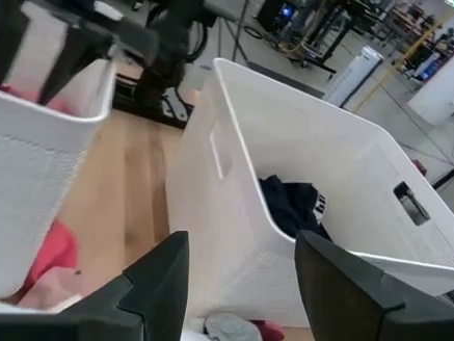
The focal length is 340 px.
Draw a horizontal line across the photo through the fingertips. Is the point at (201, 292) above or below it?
Below.
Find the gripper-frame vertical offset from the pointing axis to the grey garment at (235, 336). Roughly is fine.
Down by 20 cm.
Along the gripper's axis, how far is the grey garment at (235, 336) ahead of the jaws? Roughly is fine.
17 cm.
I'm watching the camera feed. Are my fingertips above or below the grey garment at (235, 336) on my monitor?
Above.
